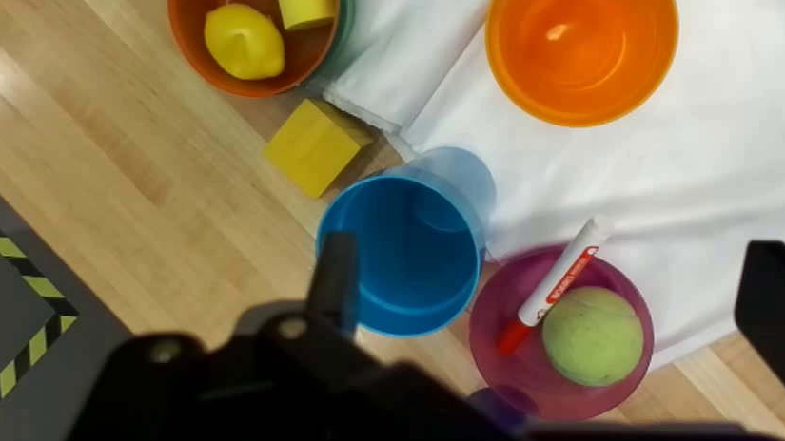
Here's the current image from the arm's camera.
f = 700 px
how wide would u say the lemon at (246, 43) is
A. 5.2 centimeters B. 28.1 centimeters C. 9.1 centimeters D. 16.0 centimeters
A
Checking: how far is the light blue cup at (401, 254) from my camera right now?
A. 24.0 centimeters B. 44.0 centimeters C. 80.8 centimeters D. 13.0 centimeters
B
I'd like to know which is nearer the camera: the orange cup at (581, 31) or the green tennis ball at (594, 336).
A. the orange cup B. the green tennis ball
A
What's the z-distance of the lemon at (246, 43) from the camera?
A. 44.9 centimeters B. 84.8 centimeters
A
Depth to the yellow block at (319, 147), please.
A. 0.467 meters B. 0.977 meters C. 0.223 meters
A
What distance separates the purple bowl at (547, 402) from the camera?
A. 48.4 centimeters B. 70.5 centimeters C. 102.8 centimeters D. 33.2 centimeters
A
